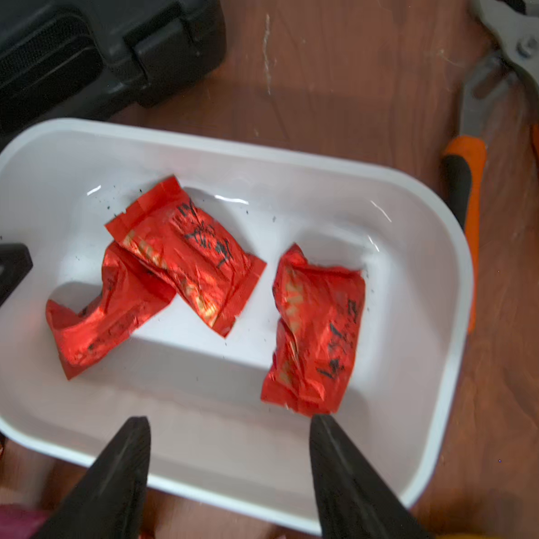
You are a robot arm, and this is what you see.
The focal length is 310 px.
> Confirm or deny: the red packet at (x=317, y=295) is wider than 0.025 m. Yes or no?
Yes.
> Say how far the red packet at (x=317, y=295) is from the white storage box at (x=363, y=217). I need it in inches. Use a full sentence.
Going straight from the red packet at (x=317, y=295) to the white storage box at (x=363, y=217) covers 2.1 in.
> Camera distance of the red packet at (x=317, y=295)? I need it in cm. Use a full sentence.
The distance between the lens and the red packet at (x=317, y=295) is 18.8 cm.
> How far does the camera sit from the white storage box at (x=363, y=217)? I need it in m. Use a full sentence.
In camera coordinates, the white storage box at (x=363, y=217) has a depth of 0.189 m.
